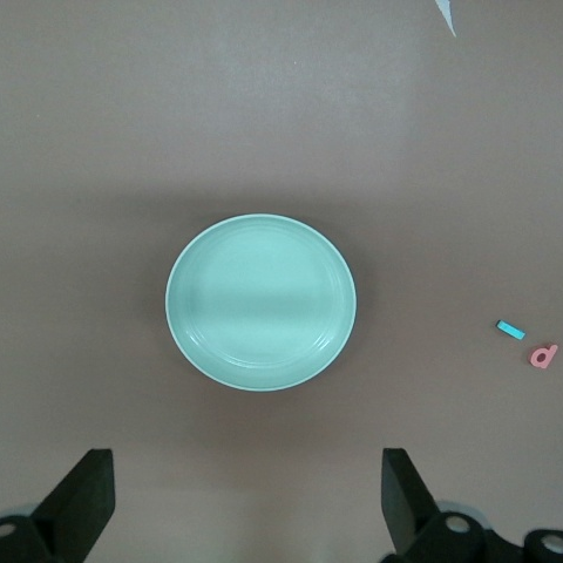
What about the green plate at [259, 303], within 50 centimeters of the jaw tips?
yes
